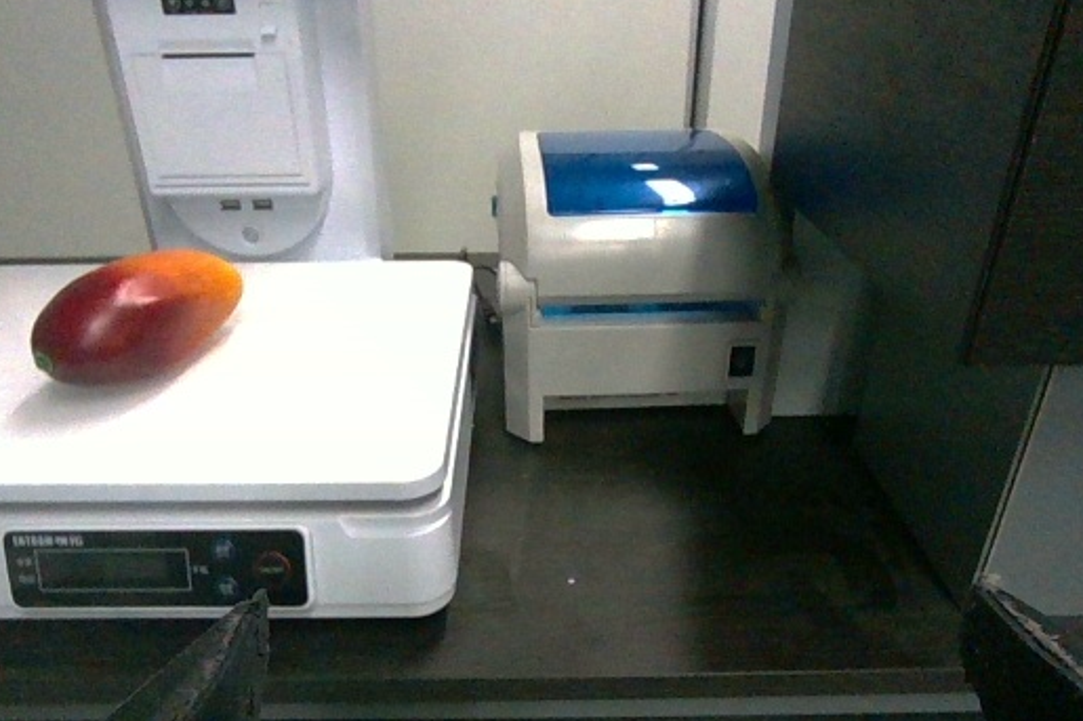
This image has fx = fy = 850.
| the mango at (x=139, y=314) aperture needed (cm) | 6.0 |
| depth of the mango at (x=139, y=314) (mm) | 408 |
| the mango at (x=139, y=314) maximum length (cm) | 11.1 |
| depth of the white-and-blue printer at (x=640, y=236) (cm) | 48.9 |
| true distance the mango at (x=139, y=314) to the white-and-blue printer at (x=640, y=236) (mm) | 271 |
